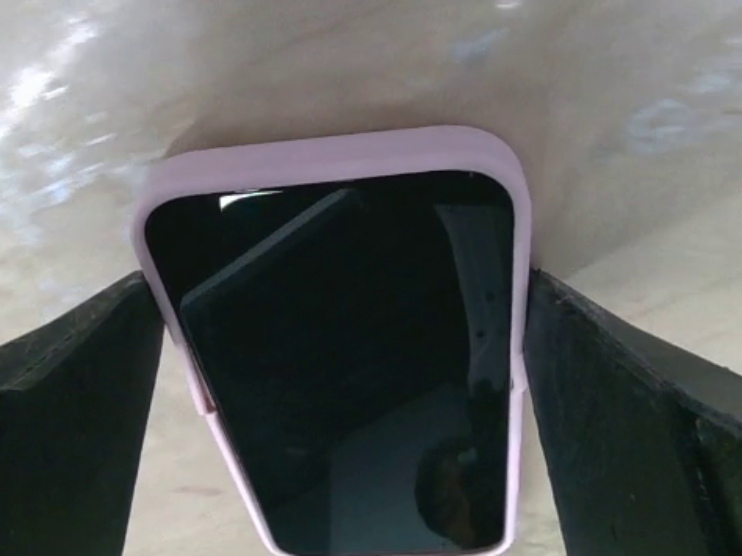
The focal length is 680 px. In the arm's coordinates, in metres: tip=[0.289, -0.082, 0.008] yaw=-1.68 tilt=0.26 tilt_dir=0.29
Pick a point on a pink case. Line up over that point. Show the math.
Pink case: at (429, 149)
Where the gripper would land: (338, 322)
Gap right in the picture: about 0.016 m
Gap up in the picture: about 0.044 m
Picture right, in the arm's axes = (cos(yaw), sin(yaw)) = (cos(-1.68), sin(-1.68)) = (-0.109, -0.994)
Picture up, in the arm's axes = (-sin(yaw), cos(yaw)) = (0.994, -0.109)
Move = gap right * picture right + gap up * picture up = 0.016 * (-0.109, -0.994) + 0.044 * (0.994, -0.109) = (0.042, -0.021) m
New position = tip + move = (0.289, -0.082) + (0.042, -0.021) = (0.331, -0.103) m
Length of the move = sqrt(0.042^2 + (-0.021)^2) = 0.047 m
Lined up to begin with (within 0.02 m)? 0.047 >= 0.02, so no
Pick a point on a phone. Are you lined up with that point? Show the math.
Phone: at (332, 248)
Where the gripper would land: (338, 322)
Gap right in the picture: about -0.001 m
Gap up in the picture: about 0.023 m
Picture right, in the arm's axes = (cos(yaw), sin(yaw)) = (cos(-1.68), sin(-1.68)) = (-0.109, -0.994)
Picture up, in the arm's axes = (-sin(yaw), cos(yaw)) = (0.994, -0.109)
Move = gap right * picture right + gap up * picture up = -0.001 * (-0.109, -0.994) + 0.023 * (0.994, -0.109) = (0.023, -0.002) m
New position = tip + move = (0.289, -0.082) + (0.023, -0.002) = (0.312, -0.084) m
Length of the move = sqrt(0.023^2 + (-0.002)^2) = 0.023 m
Lined up (within 0.02 m)? 0.023 >= 0.02, so no
